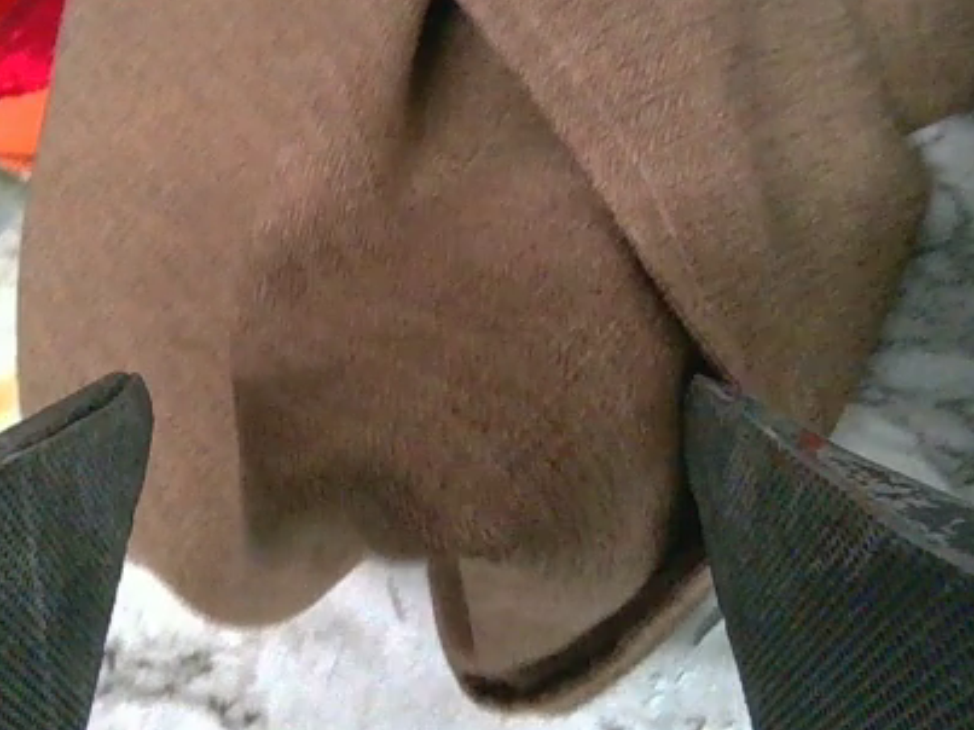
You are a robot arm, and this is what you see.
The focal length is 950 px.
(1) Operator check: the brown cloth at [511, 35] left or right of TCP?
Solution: right
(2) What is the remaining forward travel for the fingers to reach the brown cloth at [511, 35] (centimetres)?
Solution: 4.8 centimetres
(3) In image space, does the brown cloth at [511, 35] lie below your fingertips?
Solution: no
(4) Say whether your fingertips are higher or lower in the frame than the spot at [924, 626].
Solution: higher
